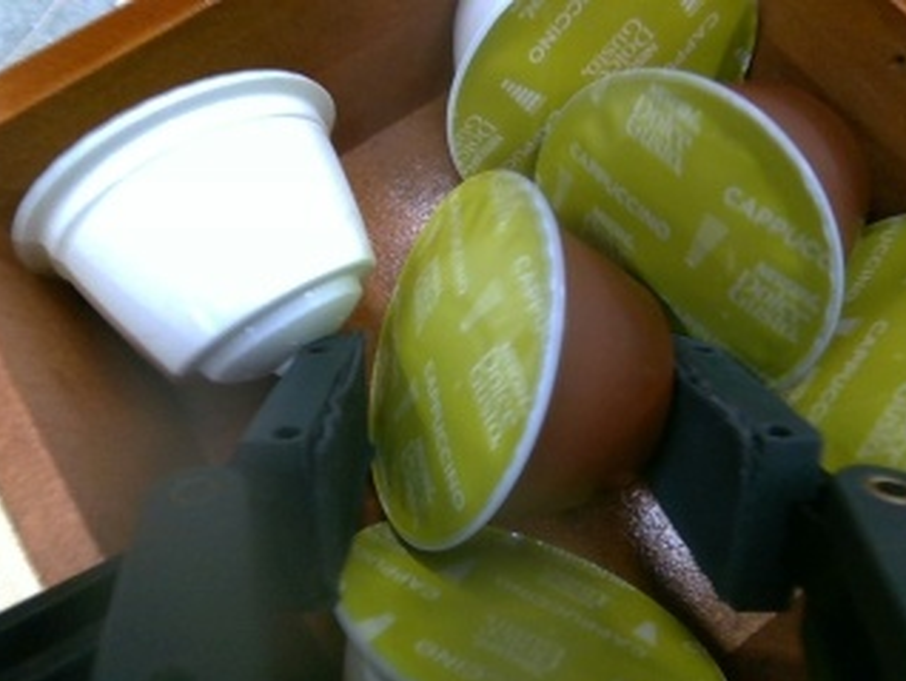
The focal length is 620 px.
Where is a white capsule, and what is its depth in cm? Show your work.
Location: (206, 226)
Endpoints: (98, 306), (333, 150)
Apparent size = √((333 - 98)² + (306 - 150)²) = 282 px
Real size ≈ 4.1 cm
Depth = focal length × real size / apparent size = 620 × 4.1 / 282 = 9.0 cm
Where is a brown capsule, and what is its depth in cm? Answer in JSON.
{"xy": [596, 377], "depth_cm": 7.0}
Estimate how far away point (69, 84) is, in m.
0.08
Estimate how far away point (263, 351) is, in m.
0.10
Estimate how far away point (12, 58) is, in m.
0.10
